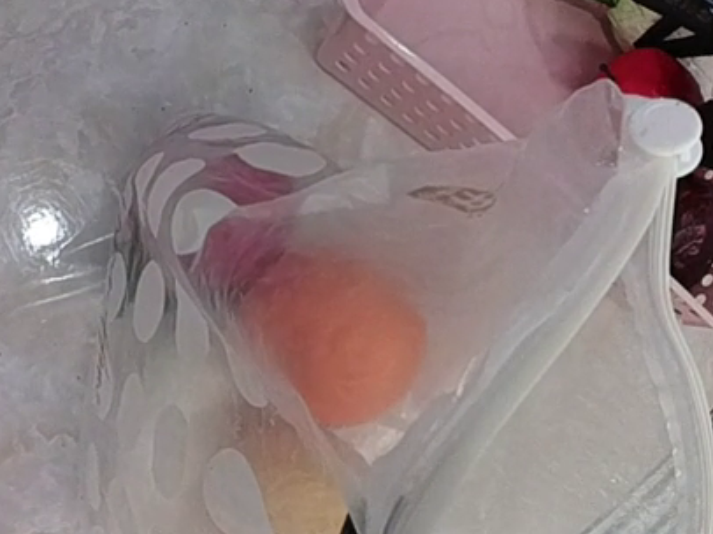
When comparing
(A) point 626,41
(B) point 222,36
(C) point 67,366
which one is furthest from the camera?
(A) point 626,41

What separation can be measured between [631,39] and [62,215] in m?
0.355

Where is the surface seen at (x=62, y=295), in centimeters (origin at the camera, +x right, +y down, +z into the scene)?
(-14.4, 1.6, 28.2)

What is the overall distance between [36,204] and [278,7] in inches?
6.54

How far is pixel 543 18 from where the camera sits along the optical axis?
37.2 cm

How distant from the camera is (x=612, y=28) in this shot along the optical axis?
15.12 inches

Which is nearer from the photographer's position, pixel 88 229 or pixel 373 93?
pixel 88 229

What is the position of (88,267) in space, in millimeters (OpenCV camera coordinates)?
(-132, 2, 287)

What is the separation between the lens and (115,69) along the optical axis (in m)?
0.291

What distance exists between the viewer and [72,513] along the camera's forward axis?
28.0 centimetres

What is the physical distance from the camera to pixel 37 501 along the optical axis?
0.902ft

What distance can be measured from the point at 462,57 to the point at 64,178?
23.5cm

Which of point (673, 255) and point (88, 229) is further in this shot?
point (673, 255)

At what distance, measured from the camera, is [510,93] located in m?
0.361

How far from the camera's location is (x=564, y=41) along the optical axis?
0.376 metres

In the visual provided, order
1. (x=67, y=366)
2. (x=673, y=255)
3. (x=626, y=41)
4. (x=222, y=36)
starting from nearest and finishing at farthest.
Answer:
1. (x=67, y=366)
2. (x=222, y=36)
3. (x=673, y=255)
4. (x=626, y=41)

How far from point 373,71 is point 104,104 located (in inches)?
5.39

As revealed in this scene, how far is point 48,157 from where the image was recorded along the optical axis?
0.280m

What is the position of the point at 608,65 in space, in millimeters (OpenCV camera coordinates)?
(157, -124, 351)

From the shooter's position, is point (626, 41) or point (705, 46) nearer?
point (705, 46)

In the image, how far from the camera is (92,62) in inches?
11.28

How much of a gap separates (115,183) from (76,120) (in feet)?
0.127

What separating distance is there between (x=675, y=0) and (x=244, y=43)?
0.718ft
